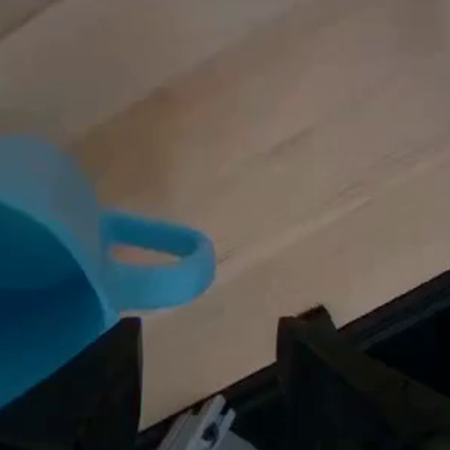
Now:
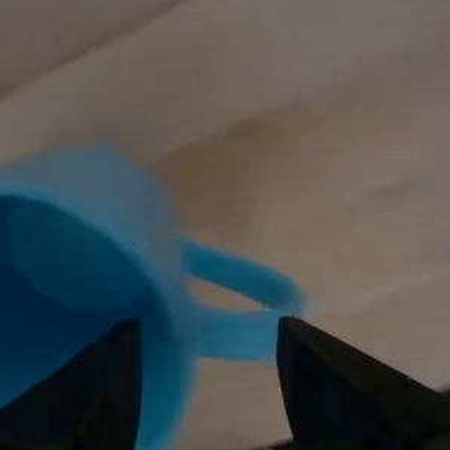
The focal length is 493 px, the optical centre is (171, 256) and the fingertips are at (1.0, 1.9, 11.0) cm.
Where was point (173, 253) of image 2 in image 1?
[93, 227]
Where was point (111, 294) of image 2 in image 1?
[42, 270]
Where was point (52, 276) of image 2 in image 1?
out of view
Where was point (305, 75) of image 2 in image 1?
[197, 44]
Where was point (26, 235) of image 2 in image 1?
out of view
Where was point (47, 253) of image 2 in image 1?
out of view
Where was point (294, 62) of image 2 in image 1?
[186, 34]
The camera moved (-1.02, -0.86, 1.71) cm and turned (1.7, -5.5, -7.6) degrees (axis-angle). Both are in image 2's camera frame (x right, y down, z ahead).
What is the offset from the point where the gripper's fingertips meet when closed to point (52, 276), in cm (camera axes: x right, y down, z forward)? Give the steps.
In image 1: out of view, so can't triangulate
Estimated depth: about 21.5 cm
Right of the camera = (x - centre x) * depth / focal length = (52 - 171) * 21.5 / 493 = -5.2 cm
Down from the camera = (y - centre y) * depth / focal length = (276 - 256) * 21.5 / 493 = 0.9 cm
Offset = (right, down, depth) - fingertips = (-5.2, 0.9, 21.5) - (1.0, 1.9, 11.0) = (-6.2, -1.0, 10.5) cm
Between the fingers? no
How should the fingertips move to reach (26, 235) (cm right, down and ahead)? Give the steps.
In image 1: out of view, so can't triangulate
Estimated depth: about 20.8 cm
Right of the camera = (x - centre x) * depth / focal length = (26 - 171) * 20.8 / 493 = -6.1 cm
Down from the camera = (y - centre y) * depth / focal length = (235 - 256) * 20.8 / 493 = -0.9 cm
Offset = (right, down, depth) - fingertips = (-6.1, -0.9, 20.8) - (1.0, 1.9, 11.0) = (-7.1, -2.8, 9.8) cm
Between the fingers? no
